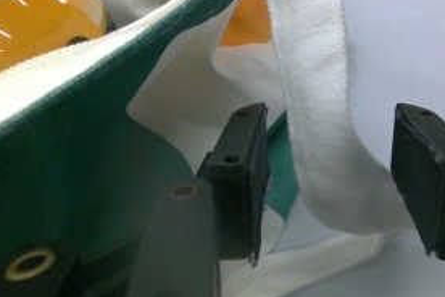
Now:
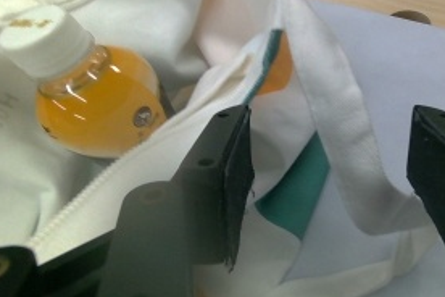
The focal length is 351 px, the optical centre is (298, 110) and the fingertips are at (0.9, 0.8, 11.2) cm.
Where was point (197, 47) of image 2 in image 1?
out of view
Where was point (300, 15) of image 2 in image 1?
out of view
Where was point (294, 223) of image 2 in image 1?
[277, 199]
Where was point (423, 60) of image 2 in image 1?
[428, 23]
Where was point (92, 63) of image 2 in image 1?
out of view
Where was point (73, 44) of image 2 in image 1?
out of view
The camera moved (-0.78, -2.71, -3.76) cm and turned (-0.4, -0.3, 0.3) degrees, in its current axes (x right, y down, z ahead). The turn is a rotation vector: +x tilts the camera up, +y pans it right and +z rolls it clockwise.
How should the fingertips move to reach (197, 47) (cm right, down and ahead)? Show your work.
In image 1: out of view, so can't triangulate
Depth ≈ 23.2 cm
Right of the camera = (x − centre x) × depth / focal length = (197 − 298) × 23.2 / 351 = -6.7 cm
Down from the camera = (y − centre y) × depth / focal length = (47 − 110) × 23.2 / 351 = -4.2 cm
From the fingertips = (right, down, depth) − fingertips = (-6.7, -4.2, 23.2) − (0.9, 0.8, 11.2) = (-7.6, -5.0, 12.0) cm
Between the fingers? no
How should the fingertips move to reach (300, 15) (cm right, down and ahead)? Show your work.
In image 1: out of view, so can't triangulate
Depth ≈ 11.3 cm
Right of the camera = (x − centre x) × depth / focal length = (300 − 298) × 11.3 / 351 = 0.1 cm
Down from the camera = (y − centre y) × depth / focal length = (15 − 110) × 11.3 / 351 = -3.1 cm
From the fingertips = (right, down, depth) − fingertips = (0.1, -3.1, 11.3) − (0.9, 0.8, 11.2) = (-0.8, -3.9, 0.1) cm
Between the fingers? no
